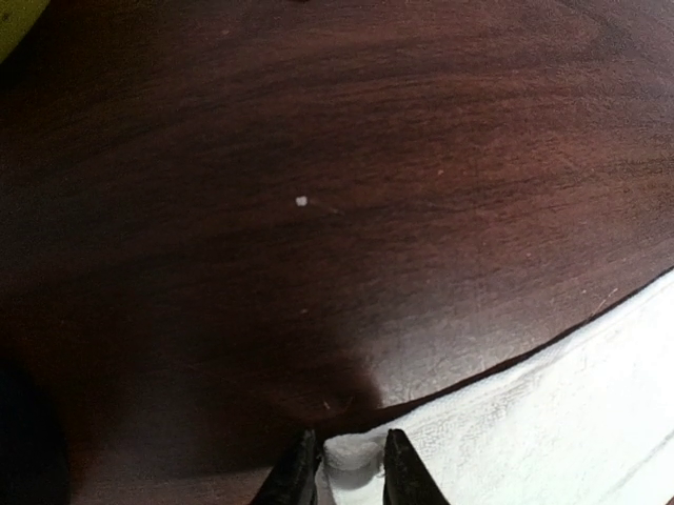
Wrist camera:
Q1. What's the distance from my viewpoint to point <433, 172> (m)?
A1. 0.090 m from the camera.

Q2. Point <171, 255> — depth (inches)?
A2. Its depth is about 3.1 in.

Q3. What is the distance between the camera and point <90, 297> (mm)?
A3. Close to 76 mm.

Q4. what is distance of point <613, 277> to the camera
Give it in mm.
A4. Roughly 111 mm.

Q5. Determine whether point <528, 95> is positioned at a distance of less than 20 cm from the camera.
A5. Yes

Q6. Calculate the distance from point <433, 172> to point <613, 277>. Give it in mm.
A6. 89 mm or so.

